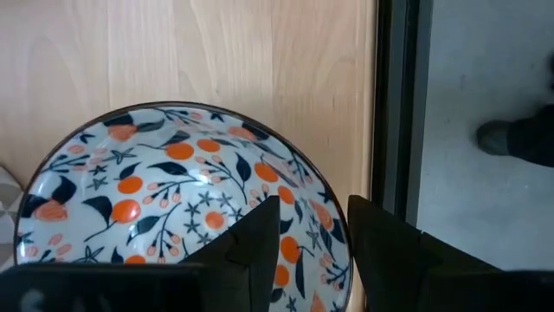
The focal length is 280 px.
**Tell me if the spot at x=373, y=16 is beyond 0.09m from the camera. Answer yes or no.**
yes

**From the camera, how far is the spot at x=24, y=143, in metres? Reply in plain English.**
The spot at x=24, y=143 has a depth from the camera of 0.153m.

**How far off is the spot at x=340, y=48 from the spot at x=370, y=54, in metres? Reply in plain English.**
From the spot at x=370, y=54 to the spot at x=340, y=48 it is 0.017m.

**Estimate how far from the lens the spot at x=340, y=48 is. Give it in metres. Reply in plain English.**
Measured from the camera, the spot at x=340, y=48 is 0.148m away.

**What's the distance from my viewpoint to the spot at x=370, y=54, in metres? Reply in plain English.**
From the viewpoint of this photo, the spot at x=370, y=54 is 0.149m away.

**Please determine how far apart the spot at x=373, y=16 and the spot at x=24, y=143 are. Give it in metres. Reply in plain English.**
From the spot at x=373, y=16 to the spot at x=24, y=143 it is 0.201m.

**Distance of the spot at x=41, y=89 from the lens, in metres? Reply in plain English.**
The distance from the camera to the spot at x=41, y=89 is 0.148m.

